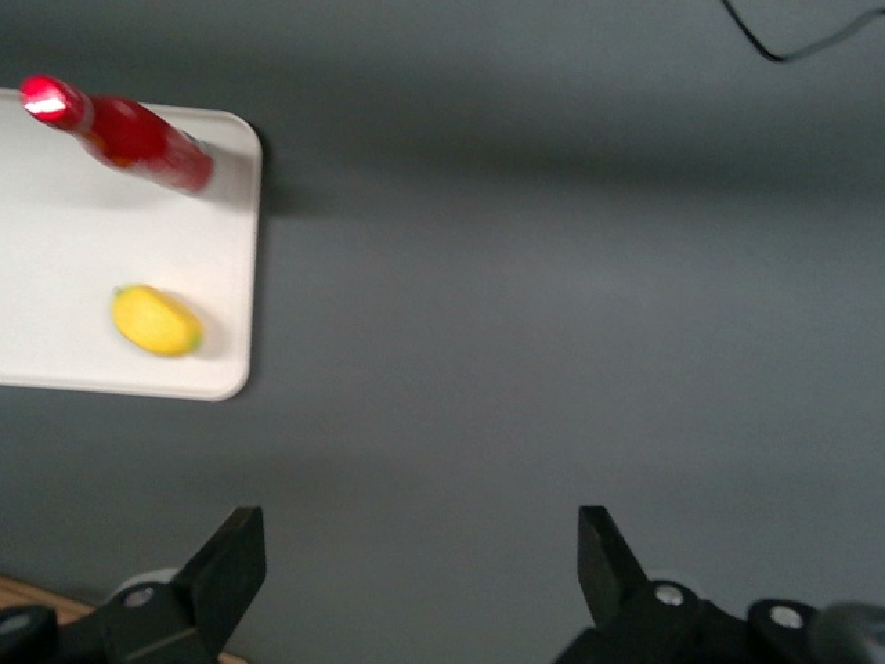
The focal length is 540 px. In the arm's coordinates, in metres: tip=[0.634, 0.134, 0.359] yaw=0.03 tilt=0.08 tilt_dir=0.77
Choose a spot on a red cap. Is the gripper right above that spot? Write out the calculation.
Red cap: at (50, 100)
Spot straight below the gripper: (418, 360)
Offset right in the picture ≈ -0.207 m
Offset up in the picture ≈ 0.180 m
Picture right, in the arm's axes = (cos(yaw), sin(yaw)) = (cos(0.03), sin(0.03)) = (1.000, 0.030)
Picture up, in the arm's axes = (-sin(yaw), cos(yaw)) = (-0.030, 1.000)
Move = offset right · picture right + offset up · picture up = -0.207 · (1.000, 0.030) + 0.180 · (-0.030, 1.000) = (-0.212, 0.174) m
Target = tip + move = (0.634, 0.134) + (-0.212, 0.174) = (0.422, 0.308) m
Distance to move = √((-0.212)² + 0.174²) = 0.274 m
Lined up (within 0.02 m)? 0.274 ≥ 0.02, so no
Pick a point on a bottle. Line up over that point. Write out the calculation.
Bottle: at (125, 134)
Spot straight below the gripper: (418, 360)
Offset right in the picture ≈ -0.195 m
Offset up in the picture ≈ 0.177 m
Picture right, in the arm's axes = (cos(yaw), sin(yaw)) = (cos(0.03), sin(0.03)) = (1.000, 0.030)
Picture up, in the arm's axes = (-sin(yaw), cos(yaw)) = (-0.030, 1.000)
Move = offset right · picture right + offset up · picture up = -0.195 · (1.000, 0.030) + 0.177 · (-0.030, 1.000) = (-0.200, 0.171) m
Target = tip + move = (0.634, 0.134) + (-0.200, 0.171) = (0.434, 0.305) m
Distance to move = √((-0.200)² + 0.171²) = 0.263 m
Lined up before moving (within 0.02 m)? 0.263 ≥ 0.02, so no
